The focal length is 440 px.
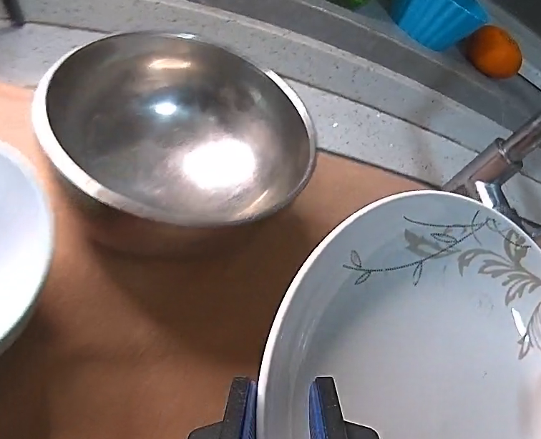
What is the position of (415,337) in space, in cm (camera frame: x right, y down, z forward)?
(5.9, 4.7, 16.7)

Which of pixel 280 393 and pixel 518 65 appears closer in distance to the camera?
pixel 280 393

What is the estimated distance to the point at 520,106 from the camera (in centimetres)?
49.8

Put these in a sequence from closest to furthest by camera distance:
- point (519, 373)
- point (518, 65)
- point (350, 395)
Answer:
point (350, 395)
point (519, 373)
point (518, 65)

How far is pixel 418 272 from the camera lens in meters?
0.174

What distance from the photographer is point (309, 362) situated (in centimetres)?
14.0

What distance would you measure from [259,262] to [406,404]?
0.133 m

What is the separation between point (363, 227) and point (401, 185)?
0.227 m

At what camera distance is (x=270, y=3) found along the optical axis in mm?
387

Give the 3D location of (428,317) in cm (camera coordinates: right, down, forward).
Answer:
(6.6, 4.0, 17.2)

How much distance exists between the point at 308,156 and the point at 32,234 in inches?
5.49

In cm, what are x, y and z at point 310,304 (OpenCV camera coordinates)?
(1.3, 2.7, 13.7)

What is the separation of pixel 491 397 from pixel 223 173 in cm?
18.7

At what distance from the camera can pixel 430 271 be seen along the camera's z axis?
0.579 feet

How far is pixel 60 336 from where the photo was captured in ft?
0.634

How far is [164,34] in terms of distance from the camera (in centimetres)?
24.6

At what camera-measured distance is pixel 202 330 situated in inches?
8.88

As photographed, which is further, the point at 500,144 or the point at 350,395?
the point at 500,144

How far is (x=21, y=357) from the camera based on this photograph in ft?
0.589

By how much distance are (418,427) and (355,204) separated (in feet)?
0.650

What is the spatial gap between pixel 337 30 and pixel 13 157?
34.0cm

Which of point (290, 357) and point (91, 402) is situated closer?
point (290, 357)

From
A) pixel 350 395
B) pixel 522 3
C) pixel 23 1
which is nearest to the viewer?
pixel 350 395
